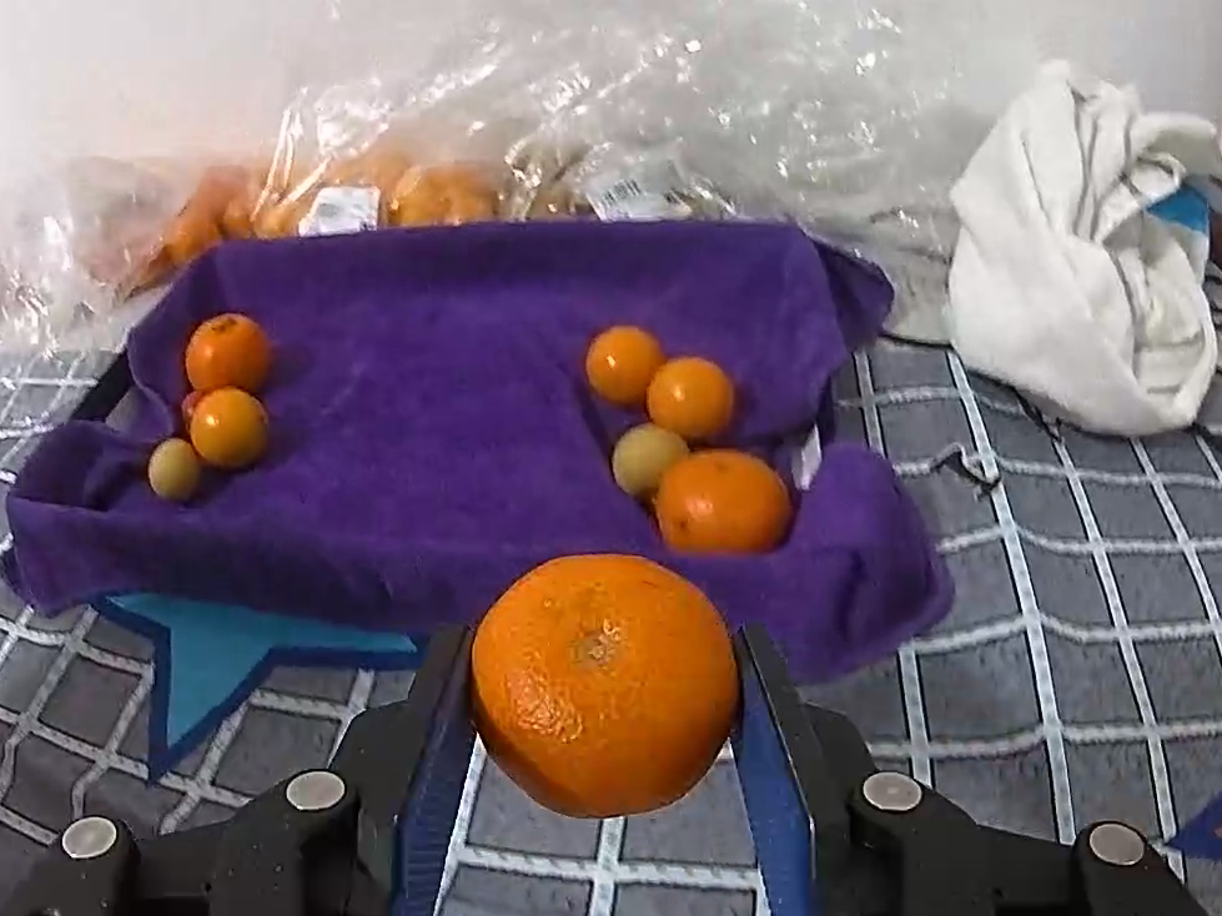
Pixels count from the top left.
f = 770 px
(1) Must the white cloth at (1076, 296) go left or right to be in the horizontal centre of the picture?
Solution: left
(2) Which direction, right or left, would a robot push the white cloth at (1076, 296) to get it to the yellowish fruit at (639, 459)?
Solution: left
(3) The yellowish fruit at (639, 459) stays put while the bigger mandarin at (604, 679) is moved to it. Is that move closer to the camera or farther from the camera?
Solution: farther
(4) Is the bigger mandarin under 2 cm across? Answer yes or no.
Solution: no
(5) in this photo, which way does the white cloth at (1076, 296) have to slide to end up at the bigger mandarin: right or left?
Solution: left
